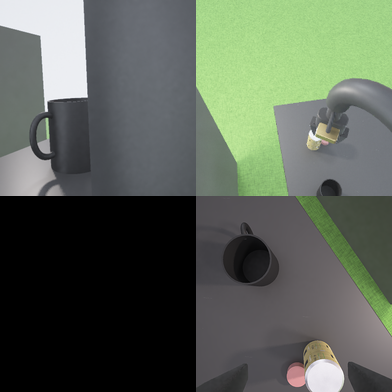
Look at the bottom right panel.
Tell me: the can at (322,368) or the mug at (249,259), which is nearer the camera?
I'd say the can.

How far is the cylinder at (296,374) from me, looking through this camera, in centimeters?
39.8 cm.

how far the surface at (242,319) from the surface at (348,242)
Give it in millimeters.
That's roughly 1018 mm.

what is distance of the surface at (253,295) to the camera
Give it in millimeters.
The depth is 419 mm.

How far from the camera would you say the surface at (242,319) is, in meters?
0.421 m, roughly.

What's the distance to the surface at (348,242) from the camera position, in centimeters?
That's 121.2 cm.

